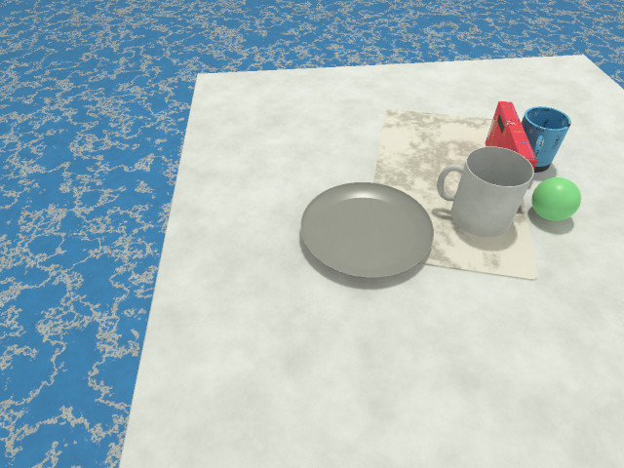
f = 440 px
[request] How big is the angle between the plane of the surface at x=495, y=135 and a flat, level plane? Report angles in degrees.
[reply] 90
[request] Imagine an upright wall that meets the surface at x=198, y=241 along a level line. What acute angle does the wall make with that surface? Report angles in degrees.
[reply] 90
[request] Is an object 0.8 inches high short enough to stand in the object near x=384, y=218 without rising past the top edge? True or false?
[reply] False.
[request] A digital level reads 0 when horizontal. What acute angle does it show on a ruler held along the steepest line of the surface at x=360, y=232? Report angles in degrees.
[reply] 0
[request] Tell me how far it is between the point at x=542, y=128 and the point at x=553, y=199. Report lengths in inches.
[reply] 5.3
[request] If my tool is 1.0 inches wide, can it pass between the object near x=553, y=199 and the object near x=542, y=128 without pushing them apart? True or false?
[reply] True.
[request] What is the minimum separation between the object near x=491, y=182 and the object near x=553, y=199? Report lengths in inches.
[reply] 1.2
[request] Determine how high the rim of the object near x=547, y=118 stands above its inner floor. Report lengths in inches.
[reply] 3.2
